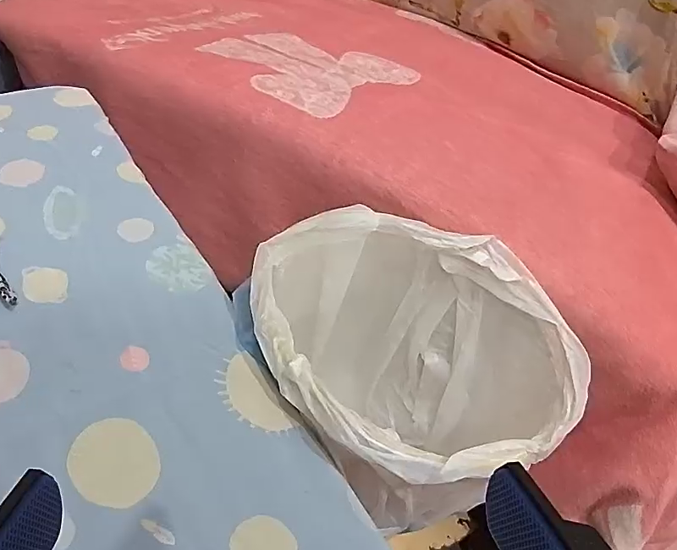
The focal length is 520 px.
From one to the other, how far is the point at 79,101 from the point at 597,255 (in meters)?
0.584

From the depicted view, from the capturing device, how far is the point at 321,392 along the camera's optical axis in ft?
0.960

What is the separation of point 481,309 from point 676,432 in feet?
0.725

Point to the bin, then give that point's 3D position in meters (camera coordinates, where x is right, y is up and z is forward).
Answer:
(422, 344), at (0.083, -0.067, 0.508)

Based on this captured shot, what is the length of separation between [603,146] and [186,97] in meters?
0.598

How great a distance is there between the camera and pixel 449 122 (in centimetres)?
60.9

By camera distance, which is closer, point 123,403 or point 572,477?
point 123,403

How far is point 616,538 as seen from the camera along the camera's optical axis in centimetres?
40.1

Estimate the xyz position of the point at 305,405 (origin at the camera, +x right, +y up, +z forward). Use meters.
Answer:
(-0.018, -0.074, 0.290)

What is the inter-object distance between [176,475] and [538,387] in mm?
287

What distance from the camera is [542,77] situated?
917 millimetres

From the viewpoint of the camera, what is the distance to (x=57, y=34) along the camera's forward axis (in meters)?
0.608

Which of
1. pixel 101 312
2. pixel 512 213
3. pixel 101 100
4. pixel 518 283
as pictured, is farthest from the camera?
pixel 101 100

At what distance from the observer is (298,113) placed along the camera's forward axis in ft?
1.708

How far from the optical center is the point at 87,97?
1.802 ft

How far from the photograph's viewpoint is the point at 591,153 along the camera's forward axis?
26.63 inches

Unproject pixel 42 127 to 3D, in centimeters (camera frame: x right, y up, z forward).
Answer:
(-30.4, 16.4, 47.4)

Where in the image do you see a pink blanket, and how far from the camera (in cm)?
(401, 116), 58.2 cm

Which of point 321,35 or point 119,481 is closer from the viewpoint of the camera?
point 119,481
